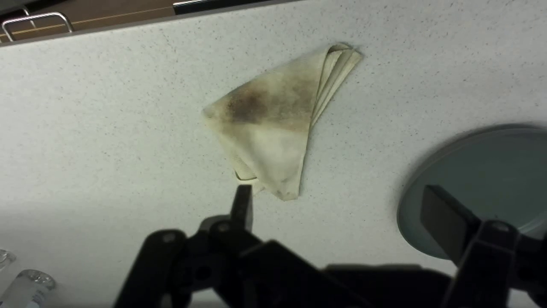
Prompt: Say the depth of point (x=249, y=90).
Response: 0.373 metres

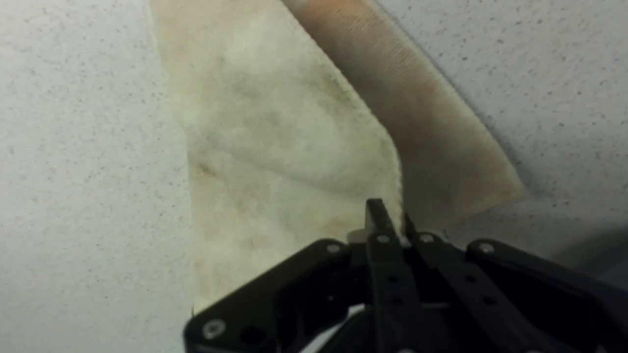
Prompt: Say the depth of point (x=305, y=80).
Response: 0.206 metres

